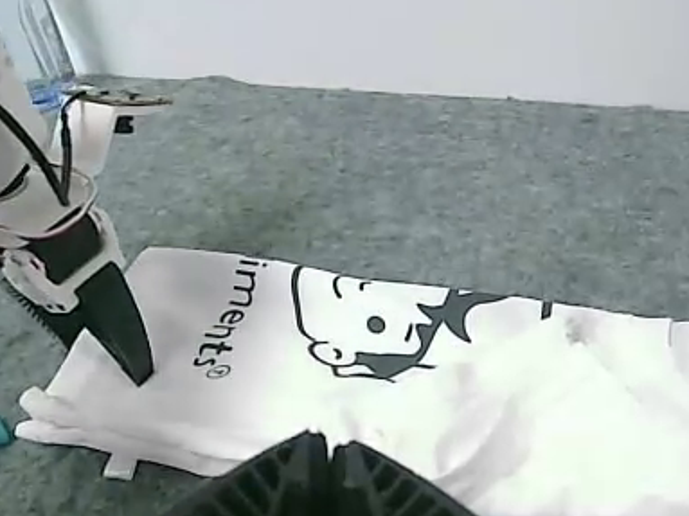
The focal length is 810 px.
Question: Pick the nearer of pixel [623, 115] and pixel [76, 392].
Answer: pixel [76, 392]

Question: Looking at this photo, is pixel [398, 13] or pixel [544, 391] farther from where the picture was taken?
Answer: pixel [398, 13]

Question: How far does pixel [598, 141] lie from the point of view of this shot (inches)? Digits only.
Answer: 21.0

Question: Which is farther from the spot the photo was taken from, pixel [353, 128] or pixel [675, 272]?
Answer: pixel [353, 128]

